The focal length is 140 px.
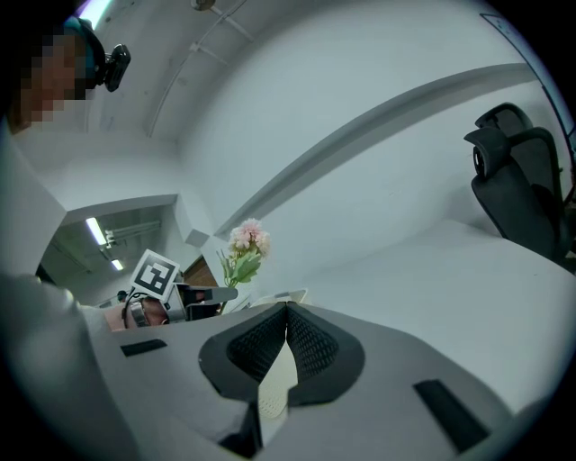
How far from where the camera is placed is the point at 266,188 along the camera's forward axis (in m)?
1.00

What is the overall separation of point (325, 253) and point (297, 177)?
1.970ft

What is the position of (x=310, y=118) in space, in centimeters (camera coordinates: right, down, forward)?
(13.3, -69.8, 69.3)

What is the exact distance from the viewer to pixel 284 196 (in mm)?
1043

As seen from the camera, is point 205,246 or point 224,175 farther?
point 205,246

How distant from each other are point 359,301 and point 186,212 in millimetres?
1635

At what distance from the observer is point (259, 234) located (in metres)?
0.31

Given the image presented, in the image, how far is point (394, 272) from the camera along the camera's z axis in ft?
1.45

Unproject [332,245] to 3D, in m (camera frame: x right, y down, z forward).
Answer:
(0.320, 0.099, 0.960)

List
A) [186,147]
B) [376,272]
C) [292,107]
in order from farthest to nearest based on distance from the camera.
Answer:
[186,147], [292,107], [376,272]

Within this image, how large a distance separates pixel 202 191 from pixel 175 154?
33.62 inches

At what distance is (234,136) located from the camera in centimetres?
97.1

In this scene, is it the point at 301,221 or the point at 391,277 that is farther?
the point at 301,221

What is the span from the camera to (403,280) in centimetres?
37.1

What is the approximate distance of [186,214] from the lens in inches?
49.72

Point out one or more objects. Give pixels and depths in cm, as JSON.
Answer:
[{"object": "flowers", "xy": [245, 241], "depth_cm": 30.3}]

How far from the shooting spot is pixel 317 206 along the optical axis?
950mm

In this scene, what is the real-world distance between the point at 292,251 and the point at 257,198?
0.53 metres
